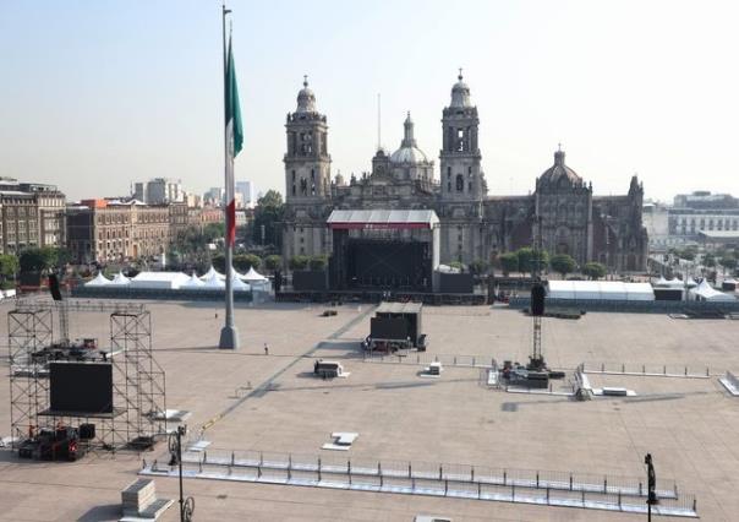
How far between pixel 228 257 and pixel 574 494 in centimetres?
3616

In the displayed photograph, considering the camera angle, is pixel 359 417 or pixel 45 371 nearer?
pixel 359 417

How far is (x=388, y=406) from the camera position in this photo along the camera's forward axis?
141 ft

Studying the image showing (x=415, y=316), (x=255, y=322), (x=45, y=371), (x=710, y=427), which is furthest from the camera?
(x=255, y=322)

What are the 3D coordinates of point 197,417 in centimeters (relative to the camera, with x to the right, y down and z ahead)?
(-944, 857, 4056)

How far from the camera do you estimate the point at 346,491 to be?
3006 centimetres

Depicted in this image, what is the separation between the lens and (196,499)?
96.1 ft

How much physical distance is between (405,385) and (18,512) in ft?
83.6

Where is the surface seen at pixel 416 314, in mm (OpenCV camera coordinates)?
(3893, 4399, 61031)

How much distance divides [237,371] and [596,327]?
3751 cm

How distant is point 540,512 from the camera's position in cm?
2805

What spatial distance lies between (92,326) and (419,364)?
120ft

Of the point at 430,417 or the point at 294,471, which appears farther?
the point at 430,417

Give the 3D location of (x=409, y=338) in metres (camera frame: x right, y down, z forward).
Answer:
(3.26, 6.37, 60.53)

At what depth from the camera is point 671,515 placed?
27750mm

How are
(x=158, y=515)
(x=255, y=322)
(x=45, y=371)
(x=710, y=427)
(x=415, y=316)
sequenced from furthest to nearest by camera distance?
(x=255, y=322) > (x=415, y=316) > (x=45, y=371) > (x=710, y=427) > (x=158, y=515)

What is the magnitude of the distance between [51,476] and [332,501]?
1259cm

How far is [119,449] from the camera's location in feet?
115

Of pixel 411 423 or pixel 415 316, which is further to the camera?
pixel 415 316

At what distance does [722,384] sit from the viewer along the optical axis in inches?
1889

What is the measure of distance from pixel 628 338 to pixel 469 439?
113ft

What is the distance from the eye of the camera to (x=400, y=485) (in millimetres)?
30547

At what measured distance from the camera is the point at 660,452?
34.7m
